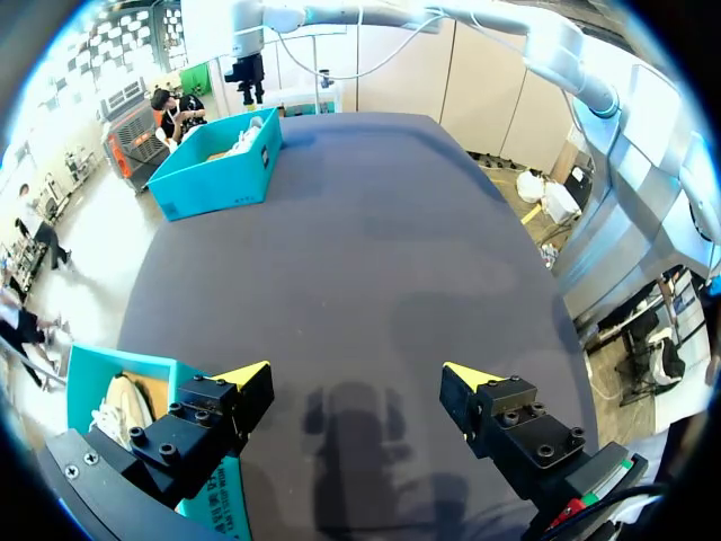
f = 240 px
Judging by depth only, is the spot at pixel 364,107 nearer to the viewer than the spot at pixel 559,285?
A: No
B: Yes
A
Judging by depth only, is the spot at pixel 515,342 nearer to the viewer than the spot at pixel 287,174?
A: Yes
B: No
A
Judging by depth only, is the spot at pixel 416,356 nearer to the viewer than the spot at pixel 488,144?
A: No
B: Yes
B
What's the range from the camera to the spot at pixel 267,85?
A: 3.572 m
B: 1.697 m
B
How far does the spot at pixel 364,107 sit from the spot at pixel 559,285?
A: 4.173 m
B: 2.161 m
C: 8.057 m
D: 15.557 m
B
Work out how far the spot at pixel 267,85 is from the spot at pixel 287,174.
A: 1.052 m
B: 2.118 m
B
